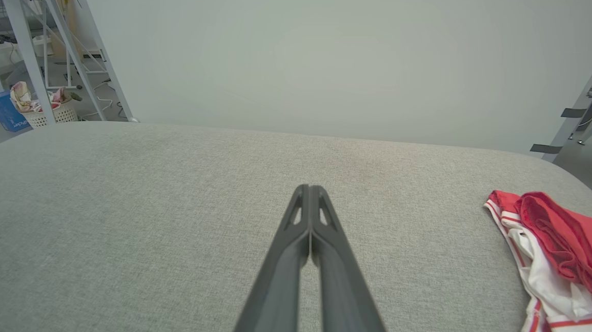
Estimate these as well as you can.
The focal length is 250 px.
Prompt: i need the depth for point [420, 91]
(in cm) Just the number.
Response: 56.0

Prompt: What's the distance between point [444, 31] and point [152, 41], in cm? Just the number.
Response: 69.5

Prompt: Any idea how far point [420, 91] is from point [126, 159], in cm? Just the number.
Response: 58.9

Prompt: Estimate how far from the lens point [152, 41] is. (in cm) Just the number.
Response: 66.3

